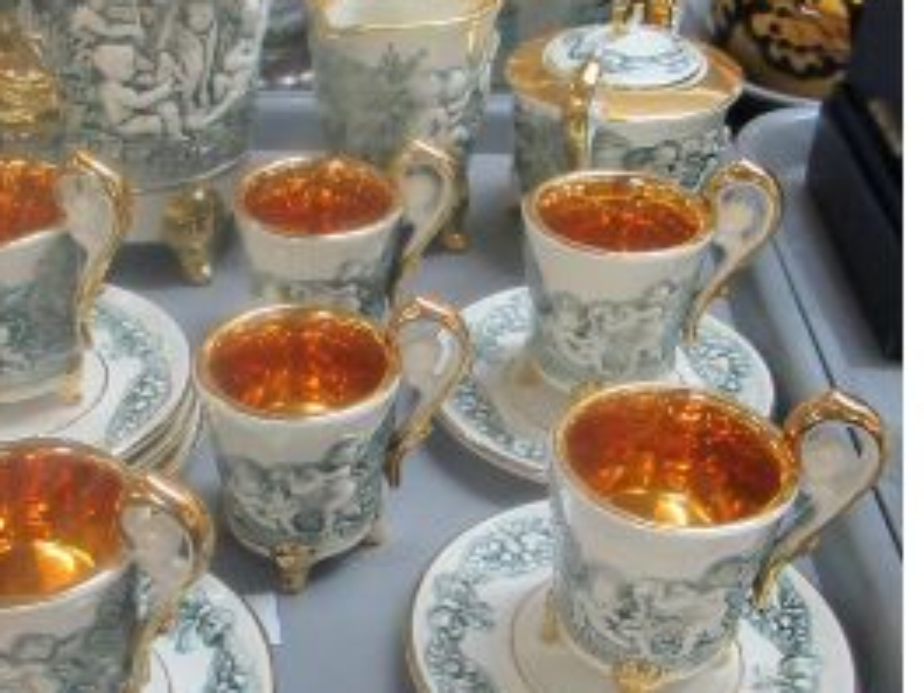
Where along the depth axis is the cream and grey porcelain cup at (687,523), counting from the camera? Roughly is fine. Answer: Approximately 62 cm.
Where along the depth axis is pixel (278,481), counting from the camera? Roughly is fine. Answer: Approximately 63 cm.
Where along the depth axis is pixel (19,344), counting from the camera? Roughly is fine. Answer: Approximately 67 cm.
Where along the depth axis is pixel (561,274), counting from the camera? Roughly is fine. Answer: Approximately 68 cm.
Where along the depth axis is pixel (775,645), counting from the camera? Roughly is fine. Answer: Approximately 61 cm.
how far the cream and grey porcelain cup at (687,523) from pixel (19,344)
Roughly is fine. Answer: Approximately 21 cm.
